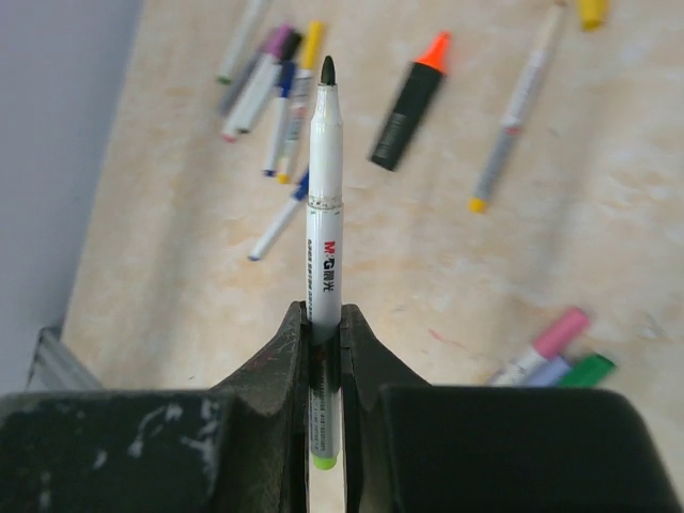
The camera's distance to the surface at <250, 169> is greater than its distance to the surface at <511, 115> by 5.8 inches.
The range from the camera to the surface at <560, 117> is 9.5 inches.
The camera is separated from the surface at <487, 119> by 10.5 inches.
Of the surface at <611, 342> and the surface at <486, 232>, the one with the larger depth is the surface at <486, 232>.
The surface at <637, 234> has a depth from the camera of 8.4 inches.
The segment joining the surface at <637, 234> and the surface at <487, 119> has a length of 4.4 inches.
